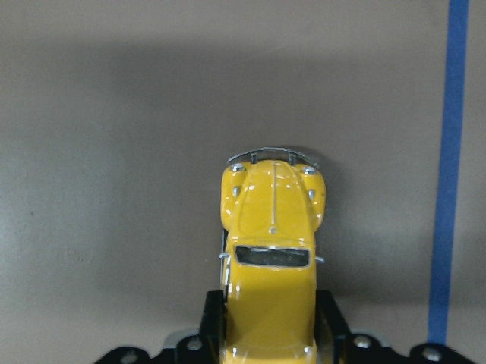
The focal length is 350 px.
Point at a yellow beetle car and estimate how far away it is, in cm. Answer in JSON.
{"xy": [272, 186], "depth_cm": 15.2}
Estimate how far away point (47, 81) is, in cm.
18.1
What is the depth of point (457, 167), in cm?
18.0
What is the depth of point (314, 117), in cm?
18.0
